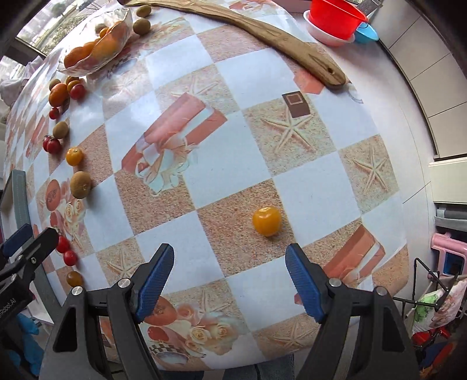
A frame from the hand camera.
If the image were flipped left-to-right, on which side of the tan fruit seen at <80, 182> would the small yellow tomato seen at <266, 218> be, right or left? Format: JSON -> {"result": "left"}
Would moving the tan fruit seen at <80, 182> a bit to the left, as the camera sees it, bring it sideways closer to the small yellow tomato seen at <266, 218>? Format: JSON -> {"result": "no"}
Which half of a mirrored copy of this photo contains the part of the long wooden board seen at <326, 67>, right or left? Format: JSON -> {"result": "left"}
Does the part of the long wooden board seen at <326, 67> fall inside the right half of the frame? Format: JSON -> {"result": "yes"}
